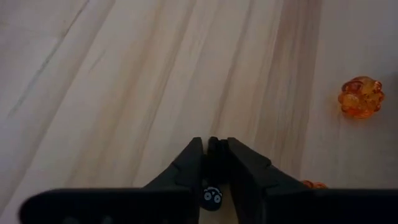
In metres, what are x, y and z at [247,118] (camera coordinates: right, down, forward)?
(0.024, 0.003, 0.102)

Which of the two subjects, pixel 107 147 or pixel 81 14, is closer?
pixel 107 147

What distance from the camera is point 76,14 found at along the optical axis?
12.0 centimetres

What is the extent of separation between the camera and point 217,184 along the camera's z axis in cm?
9.2

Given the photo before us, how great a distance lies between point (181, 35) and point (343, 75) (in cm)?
9.6

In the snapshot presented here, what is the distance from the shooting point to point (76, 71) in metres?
0.110

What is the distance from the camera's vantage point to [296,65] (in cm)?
11.4

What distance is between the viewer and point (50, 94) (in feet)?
0.345

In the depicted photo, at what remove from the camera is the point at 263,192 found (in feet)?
0.199

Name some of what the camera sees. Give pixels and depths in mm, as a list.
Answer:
- black trinket [212, 195]: 89 mm

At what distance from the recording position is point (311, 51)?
0.117 m

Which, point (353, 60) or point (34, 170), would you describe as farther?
point (353, 60)

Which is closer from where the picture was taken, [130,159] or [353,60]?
[130,159]

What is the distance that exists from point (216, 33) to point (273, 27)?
35 mm

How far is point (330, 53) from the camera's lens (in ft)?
0.383

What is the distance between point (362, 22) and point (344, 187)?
10.1 cm

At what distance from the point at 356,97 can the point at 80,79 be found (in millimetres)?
145

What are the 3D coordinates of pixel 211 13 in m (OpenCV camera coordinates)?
(0.007, -0.061, 0.123)
